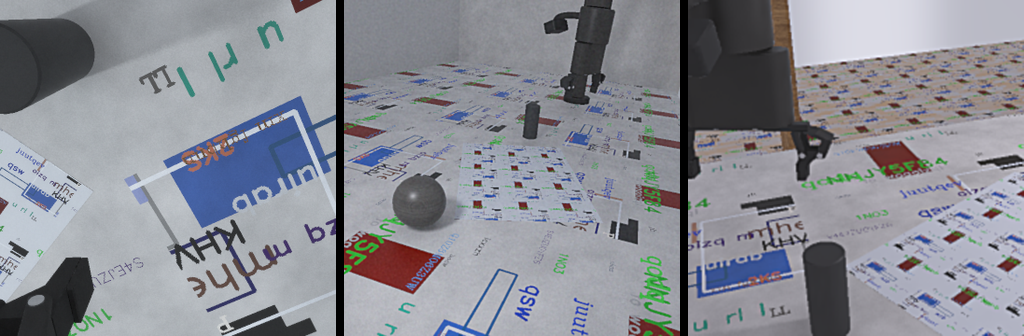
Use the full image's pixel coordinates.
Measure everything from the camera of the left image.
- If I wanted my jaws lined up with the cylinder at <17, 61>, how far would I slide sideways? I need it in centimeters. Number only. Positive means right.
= -7.3
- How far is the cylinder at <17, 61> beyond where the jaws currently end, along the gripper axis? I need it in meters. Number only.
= 0.032
